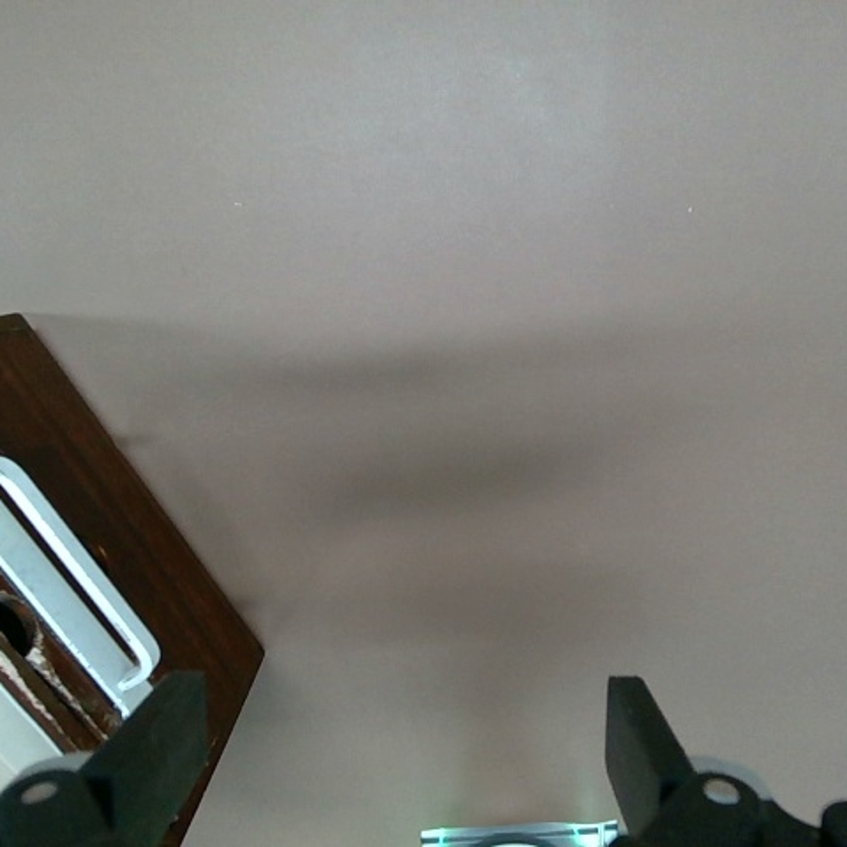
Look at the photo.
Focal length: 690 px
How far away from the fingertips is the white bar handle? 35.2 cm
